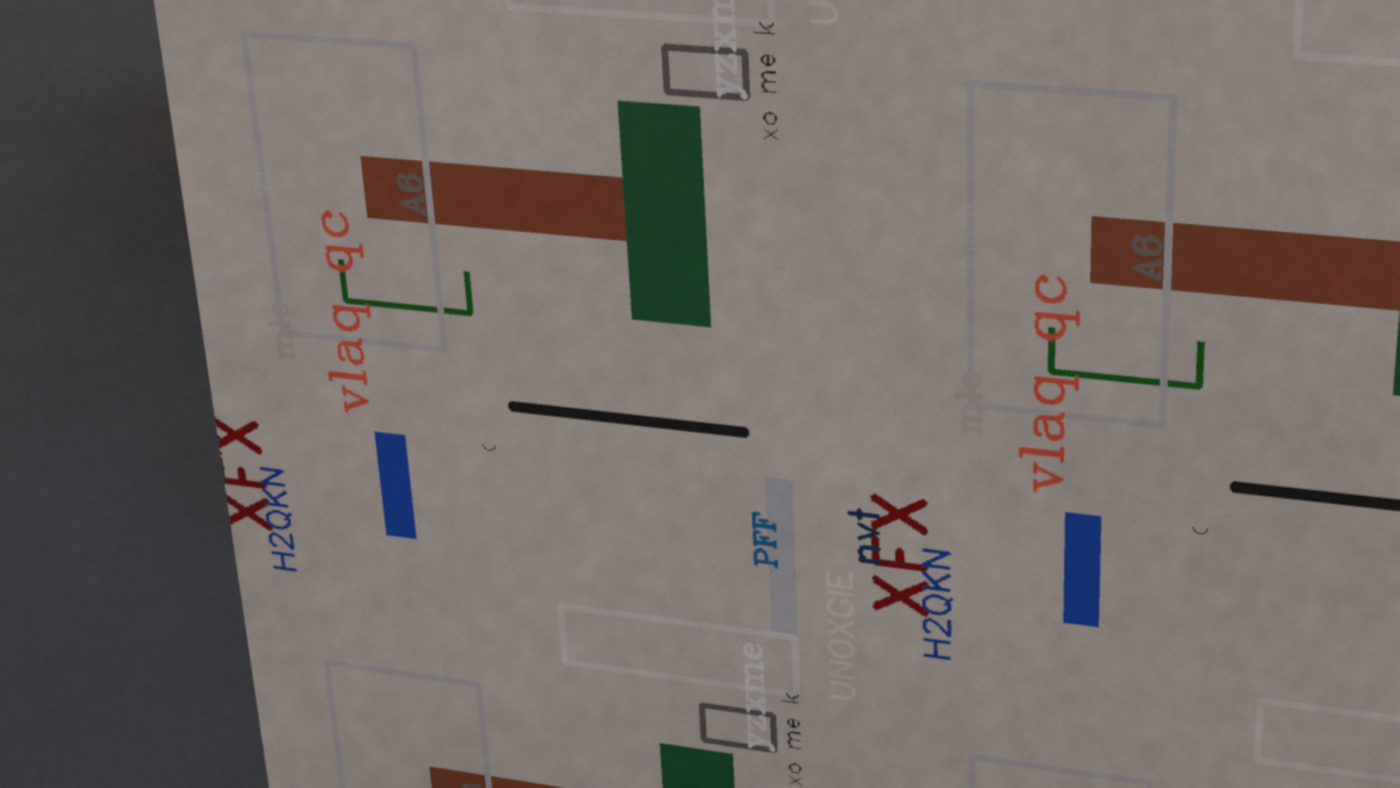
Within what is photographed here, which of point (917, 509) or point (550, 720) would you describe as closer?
point (917, 509)

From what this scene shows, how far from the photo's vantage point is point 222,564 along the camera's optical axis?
649mm

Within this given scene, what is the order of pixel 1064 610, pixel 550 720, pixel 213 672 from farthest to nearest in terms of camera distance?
pixel 213 672 > pixel 550 720 > pixel 1064 610

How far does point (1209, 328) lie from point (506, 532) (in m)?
0.11

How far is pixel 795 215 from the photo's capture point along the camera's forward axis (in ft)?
1.20

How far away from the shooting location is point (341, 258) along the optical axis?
392mm

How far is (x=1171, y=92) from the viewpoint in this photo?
0.34 metres

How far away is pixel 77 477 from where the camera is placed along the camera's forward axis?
69.3 centimetres

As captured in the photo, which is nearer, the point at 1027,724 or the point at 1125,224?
the point at 1125,224

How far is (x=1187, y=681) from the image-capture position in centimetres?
37.8

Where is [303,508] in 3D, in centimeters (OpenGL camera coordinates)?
(-6.2, -1.8, -41.6)

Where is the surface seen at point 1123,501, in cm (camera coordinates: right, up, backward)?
(5.9, -1.5, -36.9)

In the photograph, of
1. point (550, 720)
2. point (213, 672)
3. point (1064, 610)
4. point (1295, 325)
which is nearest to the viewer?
point (1295, 325)

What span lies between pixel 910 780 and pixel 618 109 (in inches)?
4.42

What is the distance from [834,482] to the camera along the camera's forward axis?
15.05 inches

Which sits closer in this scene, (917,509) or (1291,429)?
(1291,429)

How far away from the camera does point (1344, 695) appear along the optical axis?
37.1 centimetres

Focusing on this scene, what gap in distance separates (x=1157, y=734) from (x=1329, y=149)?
9.4cm

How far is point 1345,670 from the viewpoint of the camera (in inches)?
14.54

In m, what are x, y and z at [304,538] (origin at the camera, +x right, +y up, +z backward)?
(-0.062, -0.023, -0.418)

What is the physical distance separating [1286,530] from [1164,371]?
28 mm

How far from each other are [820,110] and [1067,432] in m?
0.06

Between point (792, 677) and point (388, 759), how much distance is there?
0.07 meters
